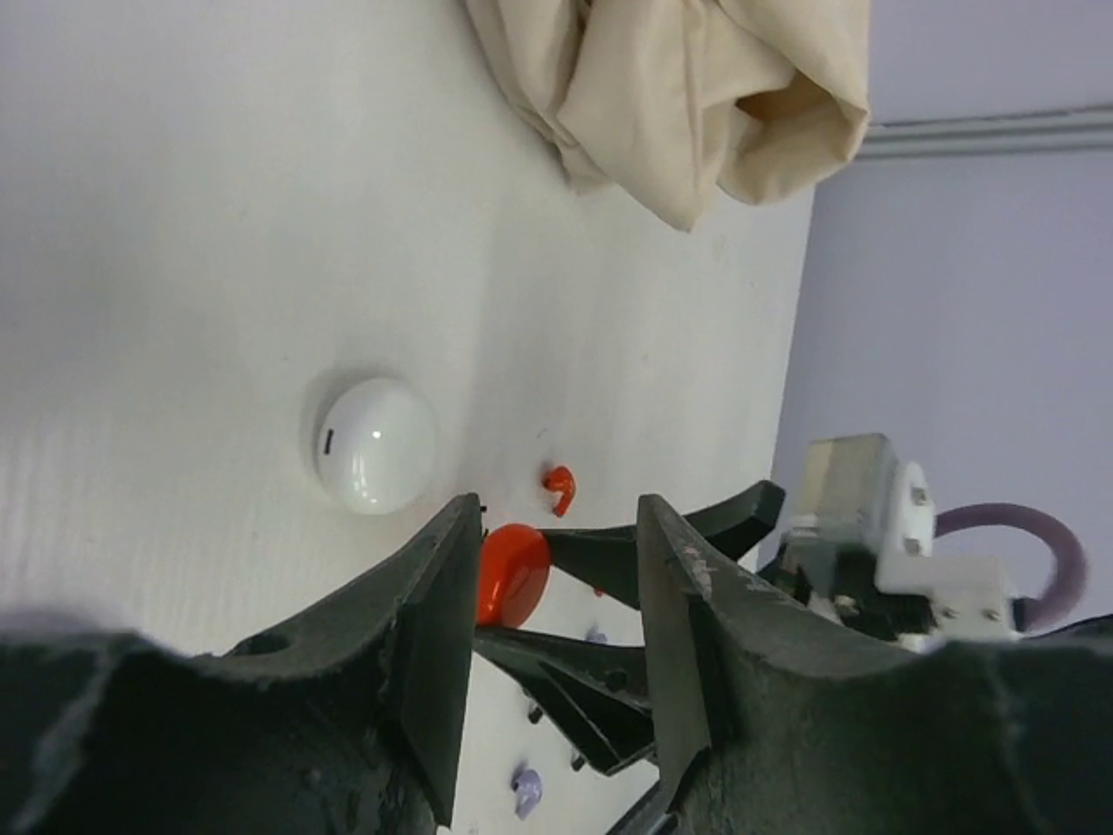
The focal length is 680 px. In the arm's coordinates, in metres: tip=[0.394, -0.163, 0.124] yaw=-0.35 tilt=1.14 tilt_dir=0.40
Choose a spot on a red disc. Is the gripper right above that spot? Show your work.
Red disc: at (515, 561)
Spot straight below the gripper: (243, 439)
Gap right in the image ≈ 0.093 m
Gap up in the image ≈ -0.067 m
Image right, in the arm's axes = (cos(yaw), sin(yaw)) = (cos(-0.35), sin(-0.35)) = (0.939, -0.343)
Image up, in the arm's axes = (-sin(yaw), cos(yaw)) = (0.343, 0.939)
Move = gap right × image right + gap up × image up = 0.093 × (0.939, -0.343) + (-0.067) × (0.343, 0.939) = (0.064, -0.095) m
Target = tip + move = (0.394, -0.163) + (0.064, -0.095) = (0.458, -0.258) m
Distance to move = √(0.064² + (-0.095)²) = 0.115 m
Lined up (within 0.02 m)? 0.115 ≥ 0.02, so no
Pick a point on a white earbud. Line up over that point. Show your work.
White earbud: at (376, 444)
Spot straight below the gripper: (243, 439)
Gap right in the image ≈ 0.037 m
Gap up in the image ≈ -0.008 m
Image right, in the arm's axes = (cos(yaw), sin(yaw)) = (cos(-0.35), sin(-0.35)) = (0.939, -0.343)
Image up, in the arm's axes = (-sin(yaw), cos(yaw)) = (0.343, 0.939)
Move = gap right × image right + gap up × image up = 0.037 × (0.939, -0.343) + (-0.008) × (0.343, 0.939) = (0.032, -0.020) m
Target = tip + move = (0.394, -0.163) + (0.032, -0.020) = (0.426, -0.183) m
Distance to move = √(0.032² + (-0.020)²) = 0.038 m
Lined up already (within 0.02 m)? 0.038 ≥ 0.02, so no
